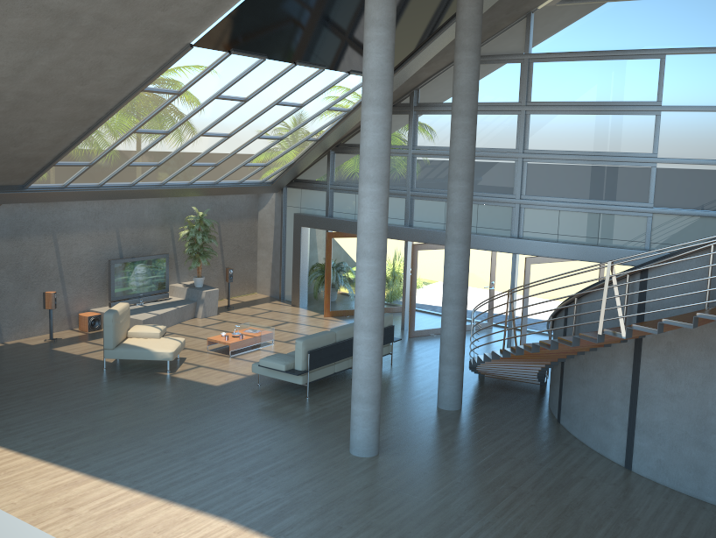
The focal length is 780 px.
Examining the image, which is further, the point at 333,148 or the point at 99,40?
the point at 333,148

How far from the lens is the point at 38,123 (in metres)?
11.5

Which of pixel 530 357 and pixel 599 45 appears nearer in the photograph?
pixel 530 357

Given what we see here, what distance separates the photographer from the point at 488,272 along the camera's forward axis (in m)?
17.2

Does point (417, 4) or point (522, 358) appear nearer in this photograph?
point (522, 358)

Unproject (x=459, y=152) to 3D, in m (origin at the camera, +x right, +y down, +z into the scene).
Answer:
(1.48, -1.68, 11.22)

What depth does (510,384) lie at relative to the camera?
13248 mm

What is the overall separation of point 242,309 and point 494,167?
6.95m

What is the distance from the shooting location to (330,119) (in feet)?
52.4

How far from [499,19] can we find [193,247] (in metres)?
8.23

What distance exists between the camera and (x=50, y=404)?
11474mm

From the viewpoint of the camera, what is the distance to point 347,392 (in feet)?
41.1

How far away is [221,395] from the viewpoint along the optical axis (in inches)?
478

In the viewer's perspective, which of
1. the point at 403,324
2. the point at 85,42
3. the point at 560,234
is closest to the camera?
the point at 85,42

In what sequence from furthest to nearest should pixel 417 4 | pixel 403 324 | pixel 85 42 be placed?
pixel 403 324 → pixel 417 4 → pixel 85 42

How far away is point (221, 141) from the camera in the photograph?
1480 centimetres

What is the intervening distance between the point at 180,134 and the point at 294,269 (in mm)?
5912

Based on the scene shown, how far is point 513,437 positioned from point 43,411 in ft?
21.9

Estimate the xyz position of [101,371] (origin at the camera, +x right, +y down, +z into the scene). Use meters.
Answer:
(-4.35, 1.72, 13.20)

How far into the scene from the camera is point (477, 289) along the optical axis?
56.0 ft

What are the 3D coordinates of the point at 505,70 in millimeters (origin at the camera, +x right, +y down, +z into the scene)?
(2850, -3830, 14902)

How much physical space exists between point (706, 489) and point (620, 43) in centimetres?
810

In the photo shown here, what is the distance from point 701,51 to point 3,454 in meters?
12.2
